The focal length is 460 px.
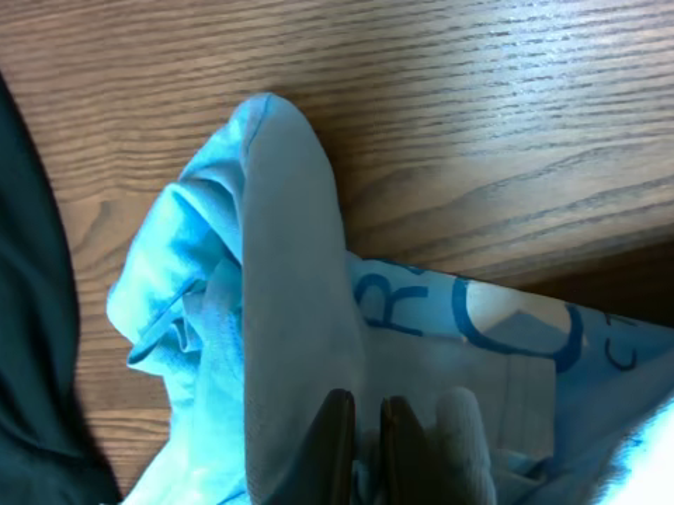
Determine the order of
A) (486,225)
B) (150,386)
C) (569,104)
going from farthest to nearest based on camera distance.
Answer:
(150,386)
(486,225)
(569,104)

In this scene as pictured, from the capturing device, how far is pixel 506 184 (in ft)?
0.628

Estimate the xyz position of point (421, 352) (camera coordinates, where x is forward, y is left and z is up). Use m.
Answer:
(0.202, -0.038, -0.045)

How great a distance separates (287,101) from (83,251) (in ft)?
0.447

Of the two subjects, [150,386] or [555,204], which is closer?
[555,204]

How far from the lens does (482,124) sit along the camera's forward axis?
185mm

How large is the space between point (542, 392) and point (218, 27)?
0.206 meters

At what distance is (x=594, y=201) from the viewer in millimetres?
186

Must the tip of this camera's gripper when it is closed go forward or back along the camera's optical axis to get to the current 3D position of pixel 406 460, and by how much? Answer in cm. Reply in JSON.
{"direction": "back", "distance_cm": 3.0}

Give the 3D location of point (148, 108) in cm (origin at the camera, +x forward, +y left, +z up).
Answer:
(21.1, 8.4, 6.5)

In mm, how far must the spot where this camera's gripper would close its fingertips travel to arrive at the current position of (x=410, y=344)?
112

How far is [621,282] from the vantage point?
19.5 cm

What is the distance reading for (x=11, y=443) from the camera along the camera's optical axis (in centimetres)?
25.4

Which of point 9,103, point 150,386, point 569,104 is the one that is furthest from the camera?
point 150,386

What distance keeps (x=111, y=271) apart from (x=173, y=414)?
0.262 ft

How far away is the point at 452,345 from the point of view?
7.99 inches

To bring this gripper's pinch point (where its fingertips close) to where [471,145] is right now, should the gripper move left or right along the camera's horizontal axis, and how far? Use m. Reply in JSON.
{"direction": "right", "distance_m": 0.050}

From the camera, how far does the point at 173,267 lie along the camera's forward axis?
205 millimetres

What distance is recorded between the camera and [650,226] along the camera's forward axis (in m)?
0.185

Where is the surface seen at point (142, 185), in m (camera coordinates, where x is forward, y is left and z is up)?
(0.224, 0.092, 0.032)

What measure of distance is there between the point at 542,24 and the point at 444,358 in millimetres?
143

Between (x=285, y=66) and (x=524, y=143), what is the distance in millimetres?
105

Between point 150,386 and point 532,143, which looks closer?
point 532,143

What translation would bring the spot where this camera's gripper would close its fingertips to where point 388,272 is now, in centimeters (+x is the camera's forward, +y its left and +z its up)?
(11.7, -1.7, 2.5)

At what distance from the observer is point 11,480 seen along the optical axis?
0.902ft

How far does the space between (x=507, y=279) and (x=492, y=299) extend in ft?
0.038

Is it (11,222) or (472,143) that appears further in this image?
(11,222)
